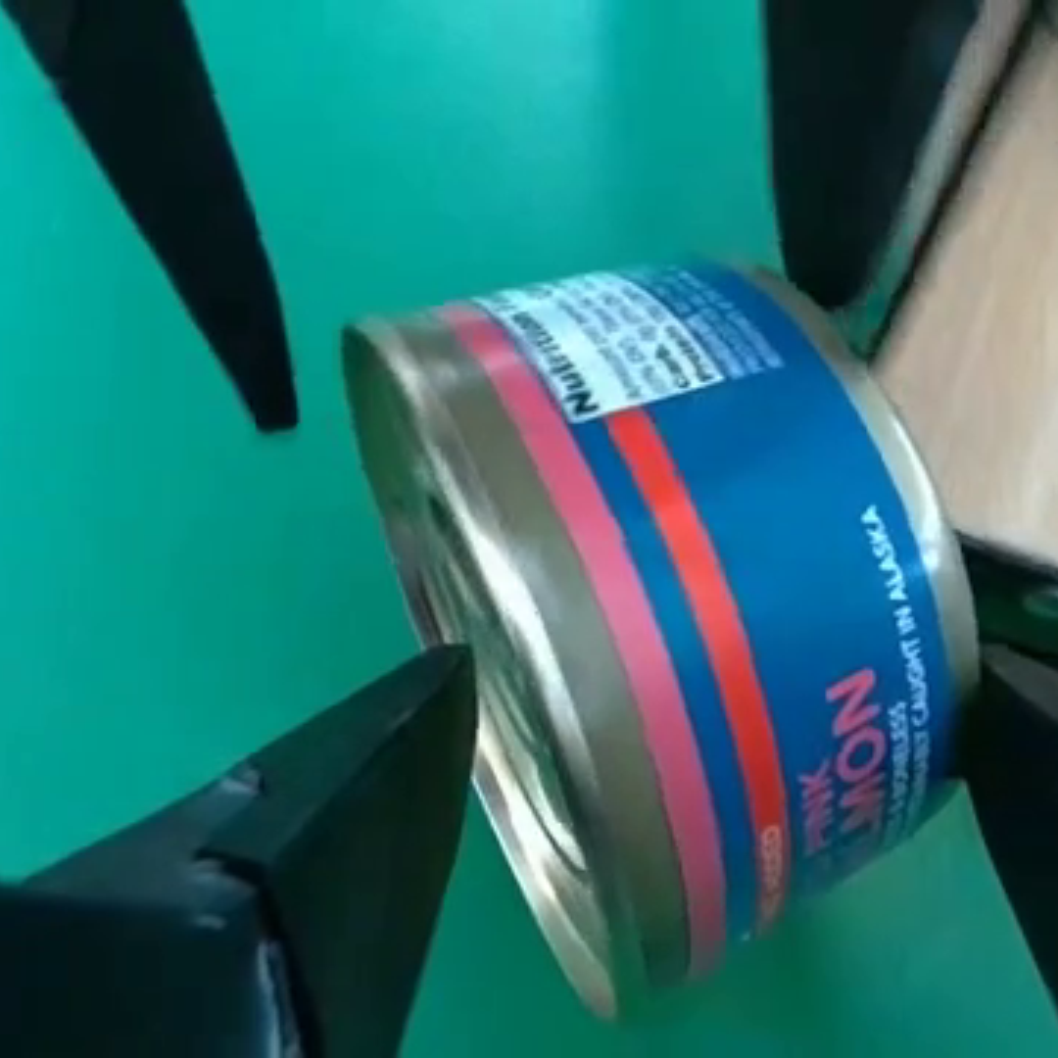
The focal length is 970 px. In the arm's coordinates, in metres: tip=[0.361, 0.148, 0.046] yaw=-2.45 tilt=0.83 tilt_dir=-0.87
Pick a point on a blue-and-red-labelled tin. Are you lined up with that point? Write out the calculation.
Blue-and-red-labelled tin: at (692, 645)
Spot straight below the gripper: (722, 694)
Error right in the image ≈ -0.005 m
Error up in the image ≈ -0.003 m
Image right, in the arm's axes = (cos(yaw), sin(yaw)) = (cos(-2.45), sin(-2.45)) = (-0.770, -0.638)
Image up, in the arm's axes = (-sin(yaw), cos(yaw)) = (0.638, -0.770)
Move = error right × image right + error up × image up = -0.005 × (-0.770, -0.638) + (-0.003) × (0.638, -0.770) = (0.002, 0.005) m
New position = tip + move = (0.361, 0.148) + (0.002, 0.005) = (0.363, 0.153) m
Length of the move = √(0.002² + 0.005²) = 0.005 m
Lined up (within 0.02 m)? 0.005 < 0.02, so yes
